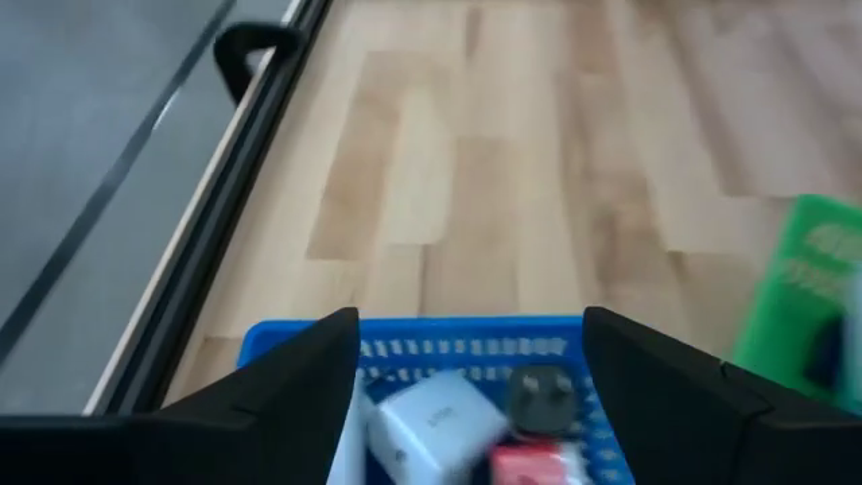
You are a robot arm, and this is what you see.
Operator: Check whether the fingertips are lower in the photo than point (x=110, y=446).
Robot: No.
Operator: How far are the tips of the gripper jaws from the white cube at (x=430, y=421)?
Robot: It measures 77 millimeters.
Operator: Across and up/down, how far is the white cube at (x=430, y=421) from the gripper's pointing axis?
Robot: The gripper should go 12 millimeters to the left and 66 millimeters down.
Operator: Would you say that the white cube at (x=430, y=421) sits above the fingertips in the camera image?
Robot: No.
